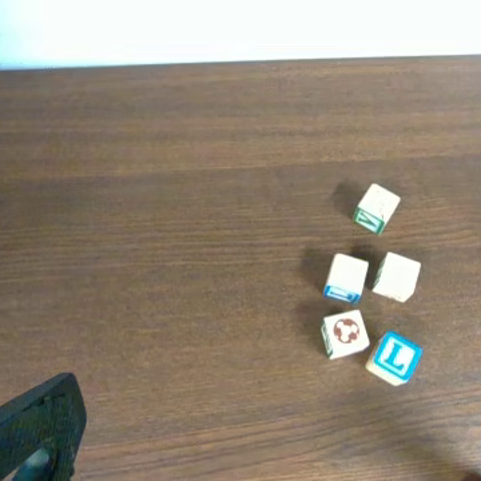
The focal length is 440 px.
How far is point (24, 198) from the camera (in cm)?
41.5
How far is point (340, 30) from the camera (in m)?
0.485
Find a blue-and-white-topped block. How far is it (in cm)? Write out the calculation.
Position in the image: (394, 360)
Edge pixels: (375, 347), (413, 370)
Span in the image = √((413 − 375)² + (370 − 347)²) = 44 px
Physical span ≈ 3.4 cm
Depth = focal length × physical span / span in the image = 440 × 3.4 / 44 = 34.0 cm
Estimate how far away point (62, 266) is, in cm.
38.9
